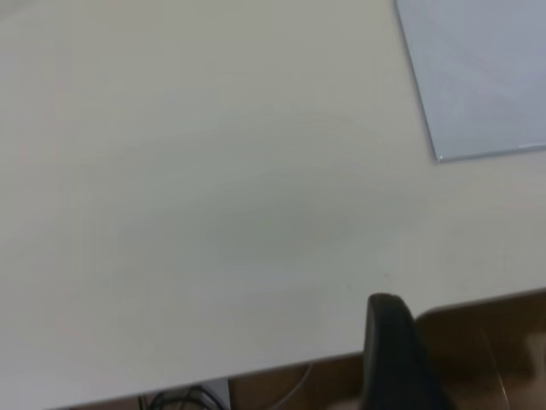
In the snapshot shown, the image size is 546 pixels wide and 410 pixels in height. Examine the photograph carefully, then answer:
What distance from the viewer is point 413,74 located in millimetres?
549

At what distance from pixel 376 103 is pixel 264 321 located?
0.818 ft

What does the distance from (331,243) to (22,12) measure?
46.3 cm

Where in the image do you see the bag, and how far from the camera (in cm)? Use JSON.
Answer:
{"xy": [482, 76], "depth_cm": 53.8}

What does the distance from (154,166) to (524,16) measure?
16.51 inches

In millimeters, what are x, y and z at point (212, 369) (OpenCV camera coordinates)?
(-57, 137, 455)

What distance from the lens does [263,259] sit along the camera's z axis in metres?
0.489

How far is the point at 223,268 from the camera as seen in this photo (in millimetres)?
488

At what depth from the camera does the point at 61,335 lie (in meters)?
0.478

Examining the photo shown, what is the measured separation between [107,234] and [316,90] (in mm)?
259

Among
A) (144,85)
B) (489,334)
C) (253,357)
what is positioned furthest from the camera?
(489,334)

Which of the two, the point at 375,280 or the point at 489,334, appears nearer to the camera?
the point at 375,280

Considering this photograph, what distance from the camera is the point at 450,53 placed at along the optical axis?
552 millimetres

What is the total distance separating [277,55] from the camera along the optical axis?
22.53 inches

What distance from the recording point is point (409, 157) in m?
0.514

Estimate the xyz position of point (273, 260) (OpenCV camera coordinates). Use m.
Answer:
(-0.005, 0.046, 0.488)

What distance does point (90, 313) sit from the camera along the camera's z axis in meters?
0.483
